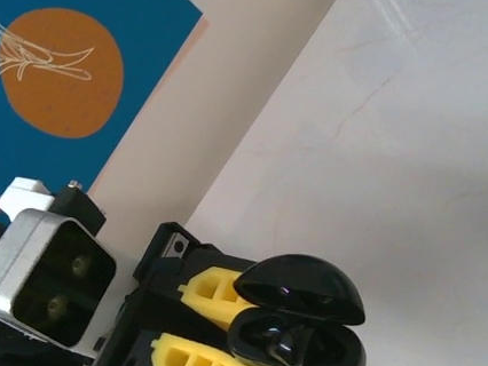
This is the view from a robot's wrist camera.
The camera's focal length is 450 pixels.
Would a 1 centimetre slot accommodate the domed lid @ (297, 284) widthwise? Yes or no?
no
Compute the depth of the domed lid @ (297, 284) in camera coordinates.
The camera is 14.9 centimetres from the domed lid @ (297, 284).
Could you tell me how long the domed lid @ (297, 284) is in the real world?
4.1 centimetres, roughly.
